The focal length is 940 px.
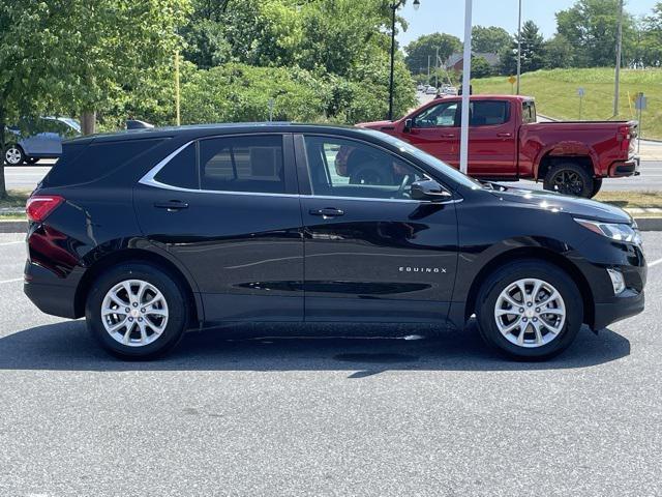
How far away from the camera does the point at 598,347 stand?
23.1ft

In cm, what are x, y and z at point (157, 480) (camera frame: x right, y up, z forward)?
(-81, -108, 439)

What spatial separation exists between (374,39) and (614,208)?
53778 millimetres

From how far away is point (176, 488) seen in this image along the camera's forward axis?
4.30 meters

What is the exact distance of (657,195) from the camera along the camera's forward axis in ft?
61.5

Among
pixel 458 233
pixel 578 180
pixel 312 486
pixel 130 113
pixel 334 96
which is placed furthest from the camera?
pixel 334 96

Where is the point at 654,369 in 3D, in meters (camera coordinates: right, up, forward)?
(2.18, -0.81, 6.38)

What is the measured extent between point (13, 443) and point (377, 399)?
6.86 feet

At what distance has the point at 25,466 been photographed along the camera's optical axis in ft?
15.1

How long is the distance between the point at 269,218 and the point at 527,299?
187cm

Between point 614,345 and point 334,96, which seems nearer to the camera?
point 614,345

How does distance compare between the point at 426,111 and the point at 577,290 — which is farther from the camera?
the point at 426,111

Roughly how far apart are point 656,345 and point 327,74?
4301cm

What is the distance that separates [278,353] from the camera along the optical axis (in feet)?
22.7

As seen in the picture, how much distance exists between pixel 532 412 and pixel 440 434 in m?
0.69

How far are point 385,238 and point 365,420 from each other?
5.33 feet

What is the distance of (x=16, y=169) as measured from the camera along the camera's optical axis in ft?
93.8

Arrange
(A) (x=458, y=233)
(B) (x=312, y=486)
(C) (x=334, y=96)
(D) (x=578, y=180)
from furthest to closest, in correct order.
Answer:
(C) (x=334, y=96), (D) (x=578, y=180), (A) (x=458, y=233), (B) (x=312, y=486)

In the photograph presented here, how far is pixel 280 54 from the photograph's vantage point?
4928 centimetres

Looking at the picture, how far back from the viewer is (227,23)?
50.4m

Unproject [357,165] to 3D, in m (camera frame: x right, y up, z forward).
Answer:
(0.19, 0.60, 6.81)

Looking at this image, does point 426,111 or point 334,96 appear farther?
point 334,96

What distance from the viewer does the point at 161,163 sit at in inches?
266
